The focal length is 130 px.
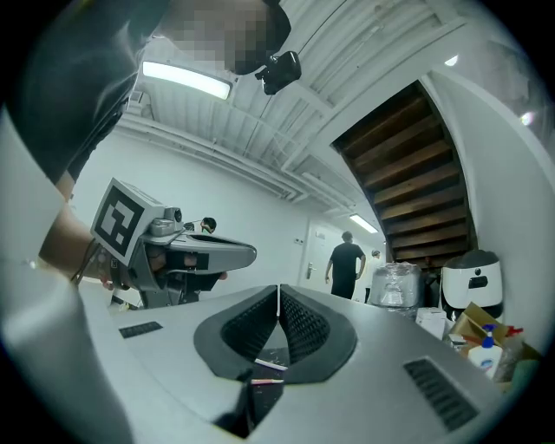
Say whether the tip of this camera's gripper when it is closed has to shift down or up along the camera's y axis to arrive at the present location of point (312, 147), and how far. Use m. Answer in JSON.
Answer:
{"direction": "up", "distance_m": 0.921}

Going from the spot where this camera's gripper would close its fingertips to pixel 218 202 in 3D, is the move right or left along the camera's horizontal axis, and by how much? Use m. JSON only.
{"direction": "left", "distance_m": 0.887}

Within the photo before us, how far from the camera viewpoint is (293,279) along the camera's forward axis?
2142 mm

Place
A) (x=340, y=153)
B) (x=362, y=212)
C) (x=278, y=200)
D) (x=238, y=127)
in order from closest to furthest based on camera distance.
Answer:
1. (x=340, y=153)
2. (x=238, y=127)
3. (x=278, y=200)
4. (x=362, y=212)

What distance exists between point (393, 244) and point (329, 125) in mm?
1817

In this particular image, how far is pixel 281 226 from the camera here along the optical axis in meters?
2.26

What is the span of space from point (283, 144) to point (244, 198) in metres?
1.01

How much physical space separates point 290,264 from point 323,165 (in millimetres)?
1662

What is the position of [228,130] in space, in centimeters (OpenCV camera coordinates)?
(-69.8, -129.5, 159.8)

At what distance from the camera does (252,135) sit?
1.64 meters

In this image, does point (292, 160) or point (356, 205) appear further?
point (356, 205)

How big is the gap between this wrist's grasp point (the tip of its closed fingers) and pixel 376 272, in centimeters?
145.0

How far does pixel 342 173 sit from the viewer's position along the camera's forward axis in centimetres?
164.1

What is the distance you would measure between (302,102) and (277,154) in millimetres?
842

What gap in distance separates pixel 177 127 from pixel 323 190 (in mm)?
2585

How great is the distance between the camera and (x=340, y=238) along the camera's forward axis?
2.87 meters

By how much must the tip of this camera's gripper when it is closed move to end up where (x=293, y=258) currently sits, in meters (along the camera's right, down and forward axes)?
(0.284, 0.600, 2.126)

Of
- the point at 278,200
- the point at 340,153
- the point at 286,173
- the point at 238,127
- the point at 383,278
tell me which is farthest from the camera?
the point at 278,200

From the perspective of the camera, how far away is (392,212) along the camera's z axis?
136.2 cm

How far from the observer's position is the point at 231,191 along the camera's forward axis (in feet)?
6.58

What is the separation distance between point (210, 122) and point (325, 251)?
3.00m

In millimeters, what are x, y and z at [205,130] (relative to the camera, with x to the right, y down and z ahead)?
(-1089, -1366, 1605)

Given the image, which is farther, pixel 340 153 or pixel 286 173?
pixel 286 173

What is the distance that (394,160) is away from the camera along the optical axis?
1100 mm

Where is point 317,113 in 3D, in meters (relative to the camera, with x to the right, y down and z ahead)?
(0.450, -1.211, 1.198)

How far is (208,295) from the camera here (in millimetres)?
1557

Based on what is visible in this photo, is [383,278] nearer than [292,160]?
Yes
